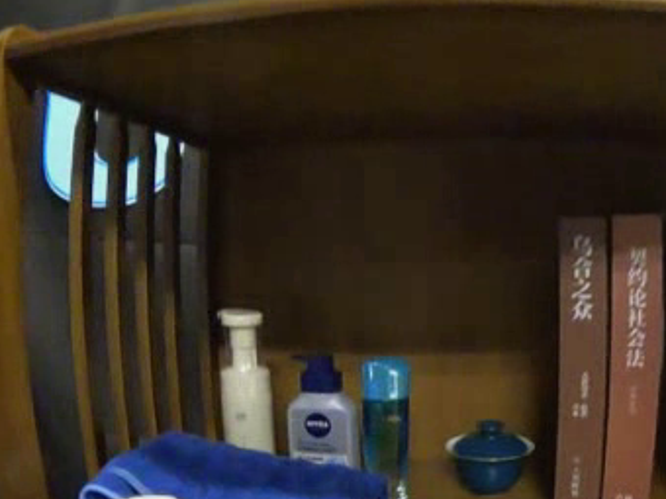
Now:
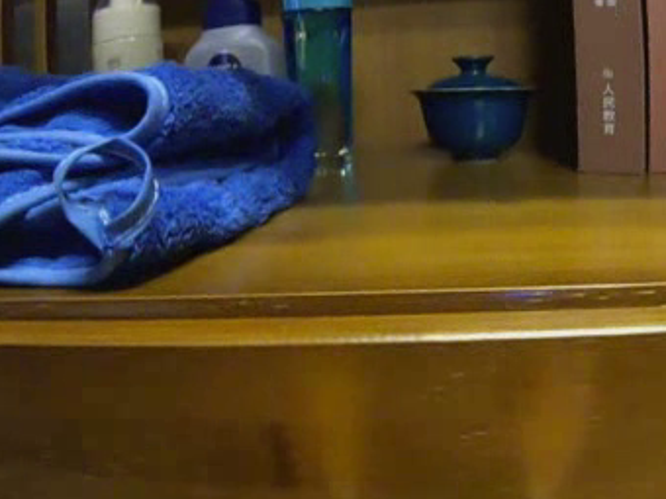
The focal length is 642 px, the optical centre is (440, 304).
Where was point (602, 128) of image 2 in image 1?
[570, 492]
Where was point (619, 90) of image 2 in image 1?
[584, 468]
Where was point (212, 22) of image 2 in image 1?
[307, 387]
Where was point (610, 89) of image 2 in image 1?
[578, 467]
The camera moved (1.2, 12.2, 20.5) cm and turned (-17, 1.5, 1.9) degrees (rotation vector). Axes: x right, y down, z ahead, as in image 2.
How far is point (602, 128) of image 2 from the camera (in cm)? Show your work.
In image 1: (570, 492)
Lens distortion: too large to triangulate
Depth by eye ≈ 31.1 cm
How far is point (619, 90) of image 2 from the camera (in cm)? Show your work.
In image 1: (584, 468)
Lens distortion: too large to triangulate
Depth by eye ≈ 30.1 cm
